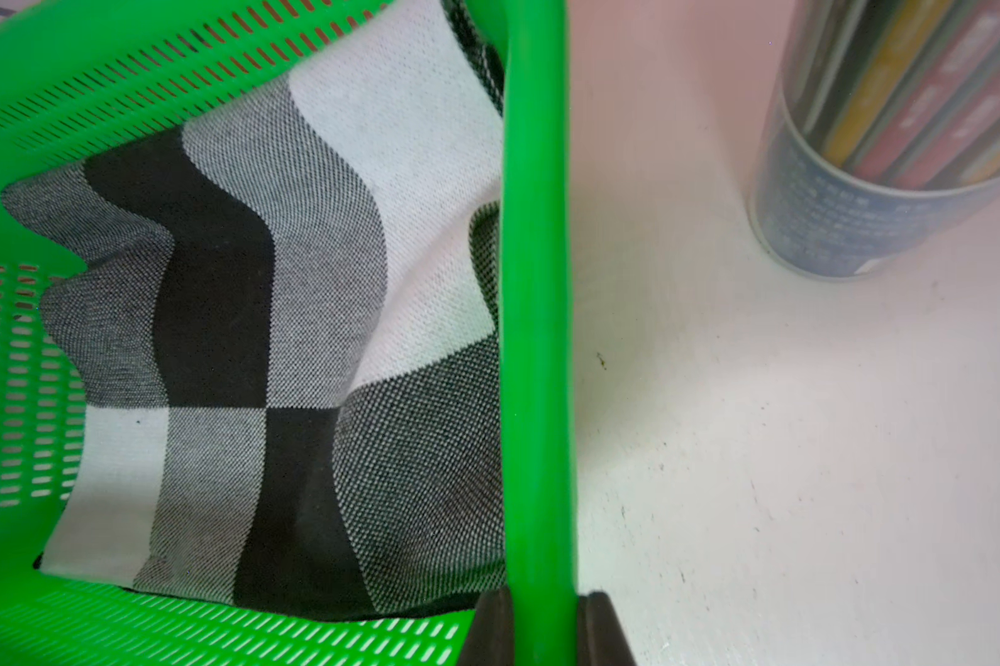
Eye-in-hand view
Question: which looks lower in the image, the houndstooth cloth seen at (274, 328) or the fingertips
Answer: In the image, the fingertips appear lower than the houndstooth cloth seen at (274, 328).

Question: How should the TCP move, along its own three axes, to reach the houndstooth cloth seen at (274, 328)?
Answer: Travel 5.7 inches left, 0.5 inches up and 5.4 inches forward.

